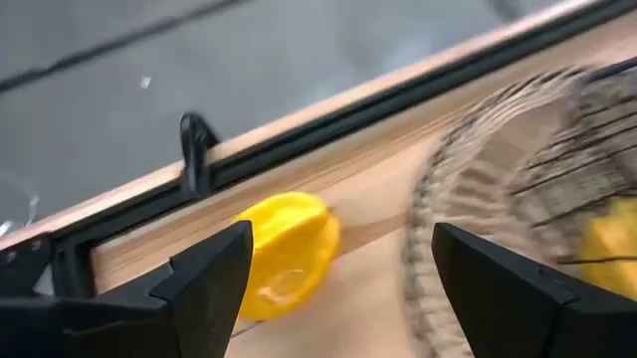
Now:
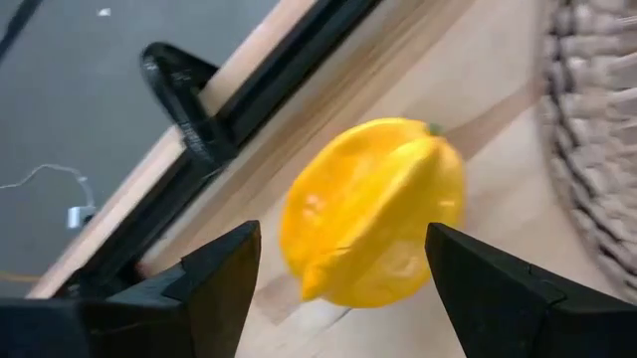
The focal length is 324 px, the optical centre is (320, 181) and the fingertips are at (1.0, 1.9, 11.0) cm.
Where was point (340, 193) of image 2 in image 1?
[262, 224]
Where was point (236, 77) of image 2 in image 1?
[228, 150]
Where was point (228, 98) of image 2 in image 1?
[219, 160]
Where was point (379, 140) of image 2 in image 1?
[297, 204]
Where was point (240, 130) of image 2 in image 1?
[220, 180]
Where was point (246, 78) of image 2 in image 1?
[233, 153]
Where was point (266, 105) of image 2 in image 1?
[240, 172]
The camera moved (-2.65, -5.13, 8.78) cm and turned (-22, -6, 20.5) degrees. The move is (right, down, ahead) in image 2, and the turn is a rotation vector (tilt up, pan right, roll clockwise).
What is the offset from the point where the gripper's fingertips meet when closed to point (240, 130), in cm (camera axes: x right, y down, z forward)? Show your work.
Match in image 1: (220, 180)
Lens distortion: small
Without the rotation = (220, 180) rotated by (22, 6, -20.5) degrees = (235, 85)
Shift in y = 85 - 130 = -45 px
Pixels from centre = 85 - 181 = -96 px
Depth = (focal length × move down - pixels from centre × move ahead) / shift = (324 × (-5.13) - (-96) × 8.78) / (-45) = (-1662.12 - (-842.88)) / (-45) = -819.24 / (-45) = 18.2 cm
Right of the camera = (x - centre x) × depth / focal length = (240 - 320) × 18.2 / 324 = -4.5 cm
Down from the camera = (y - centre y) × depth / focal length = (130 - 181) × 18.2 / 324 = -2.9 cm
From the fingertips = (right, down, depth) - fingertips = (-4.5, -2.9, 18.2) - (1.0, 1.9, 11.0) = (-5.5, -4.8, 7.2) cm
Between the fingers? no
